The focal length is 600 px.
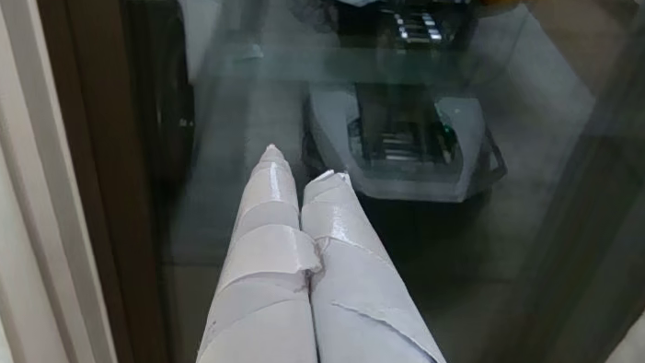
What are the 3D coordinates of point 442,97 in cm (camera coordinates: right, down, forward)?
(15.4, -10.9, 83.6)

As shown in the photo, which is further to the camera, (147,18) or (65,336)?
(65,336)

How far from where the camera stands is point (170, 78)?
804 millimetres

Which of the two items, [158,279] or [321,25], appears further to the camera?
[158,279]

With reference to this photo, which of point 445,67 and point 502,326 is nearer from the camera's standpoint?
point 445,67

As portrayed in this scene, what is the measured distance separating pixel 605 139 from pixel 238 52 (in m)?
0.513

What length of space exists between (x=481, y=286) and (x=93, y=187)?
2.193 ft

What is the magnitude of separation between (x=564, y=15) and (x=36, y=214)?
0.710 meters

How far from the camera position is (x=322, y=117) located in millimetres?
849

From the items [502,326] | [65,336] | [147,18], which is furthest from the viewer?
[502,326]

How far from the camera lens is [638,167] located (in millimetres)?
906

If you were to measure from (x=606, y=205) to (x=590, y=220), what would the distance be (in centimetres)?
3.3

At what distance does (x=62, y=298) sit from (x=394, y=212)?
21.02 inches

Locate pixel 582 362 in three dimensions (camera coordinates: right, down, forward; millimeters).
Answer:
(498, 352, 1192)

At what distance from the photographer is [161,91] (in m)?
0.814

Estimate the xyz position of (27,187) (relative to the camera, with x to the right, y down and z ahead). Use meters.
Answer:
(-0.381, 0.006, 0.732)

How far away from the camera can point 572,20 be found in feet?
2.549

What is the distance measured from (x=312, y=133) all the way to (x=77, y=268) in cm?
41.5

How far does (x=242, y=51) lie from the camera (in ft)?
2.582

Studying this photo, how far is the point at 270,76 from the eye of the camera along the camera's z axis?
2.658 feet

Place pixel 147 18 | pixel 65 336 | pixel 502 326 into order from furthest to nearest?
pixel 502 326 > pixel 65 336 > pixel 147 18

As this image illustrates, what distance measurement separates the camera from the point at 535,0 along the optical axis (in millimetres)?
762

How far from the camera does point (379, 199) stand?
941 millimetres
